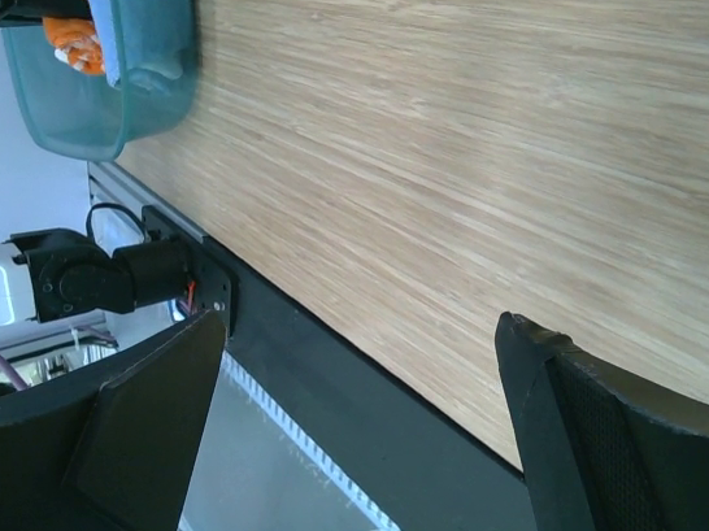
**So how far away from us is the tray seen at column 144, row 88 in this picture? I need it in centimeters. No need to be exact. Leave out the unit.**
41

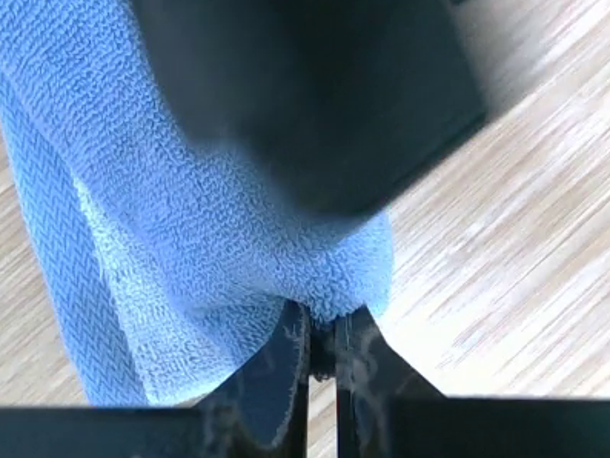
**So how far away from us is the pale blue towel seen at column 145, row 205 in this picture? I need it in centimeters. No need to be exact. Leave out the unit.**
14

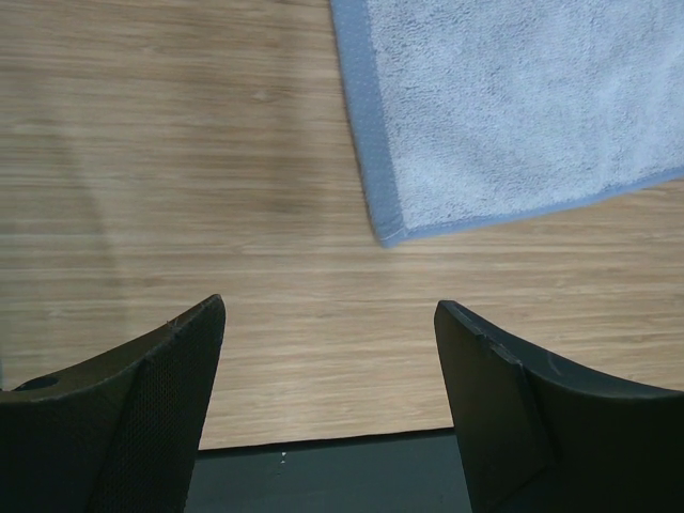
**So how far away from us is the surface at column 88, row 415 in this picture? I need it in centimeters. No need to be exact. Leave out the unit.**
7

